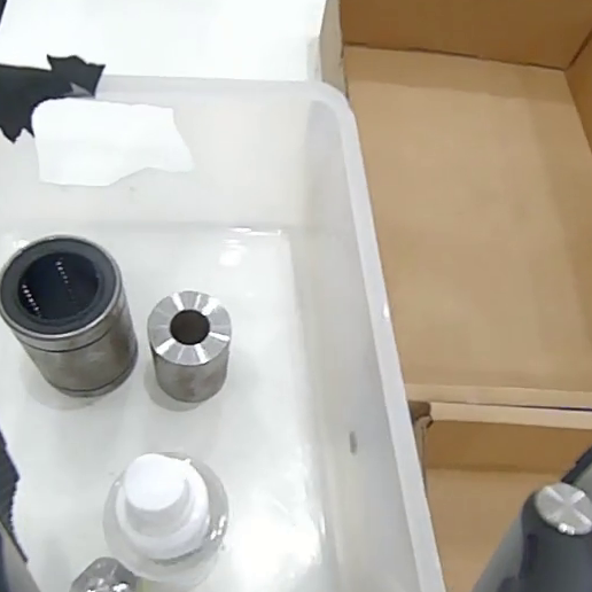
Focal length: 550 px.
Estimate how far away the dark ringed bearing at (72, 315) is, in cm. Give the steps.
Real size ≈ 4.8 cm
Opposite edges: (24, 348), (122, 282)
Apparent size = √((122 − 24)² + (348 − 282)²) = 118 px
Depth = focal length × real size / apparent size = 550 × 4.8 / 118 = 22.4 cm
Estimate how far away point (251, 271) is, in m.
0.330
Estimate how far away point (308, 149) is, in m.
0.288
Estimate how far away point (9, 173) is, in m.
0.286
